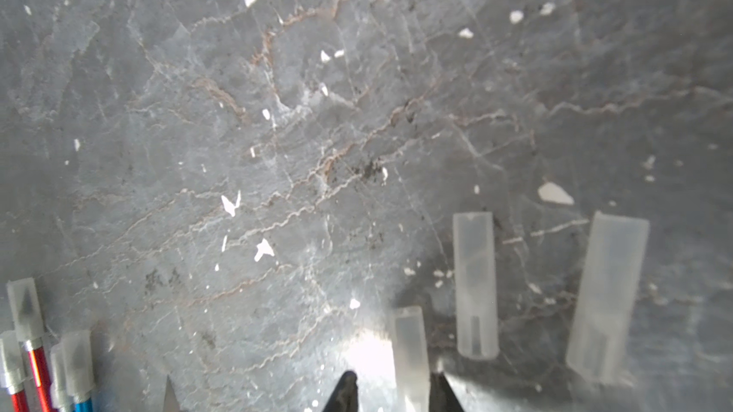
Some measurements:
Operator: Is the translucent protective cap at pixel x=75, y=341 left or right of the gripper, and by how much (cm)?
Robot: left by 20.5cm
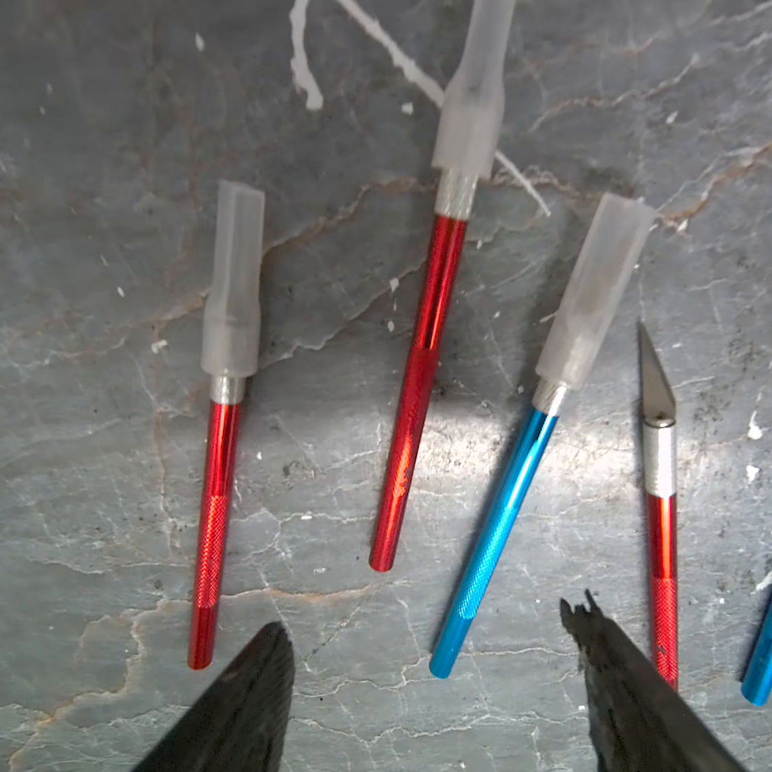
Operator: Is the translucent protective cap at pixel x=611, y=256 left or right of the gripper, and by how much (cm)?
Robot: right by 3.7cm
